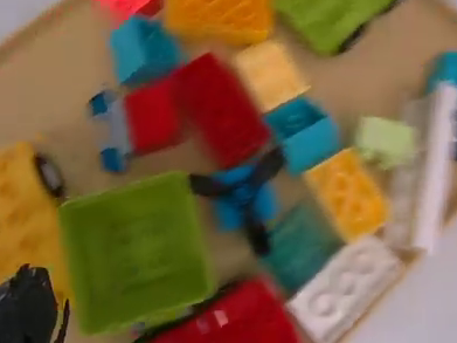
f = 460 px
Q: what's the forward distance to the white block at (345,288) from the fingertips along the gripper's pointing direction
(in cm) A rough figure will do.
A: 12 cm
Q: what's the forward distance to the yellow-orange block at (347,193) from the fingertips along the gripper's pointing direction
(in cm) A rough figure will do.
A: 15 cm
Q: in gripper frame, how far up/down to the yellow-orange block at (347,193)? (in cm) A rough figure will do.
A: down: 8 cm
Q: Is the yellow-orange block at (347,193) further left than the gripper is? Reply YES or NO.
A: NO
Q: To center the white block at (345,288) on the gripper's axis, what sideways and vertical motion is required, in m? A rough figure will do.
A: right: 0.04 m, down: 0.12 m
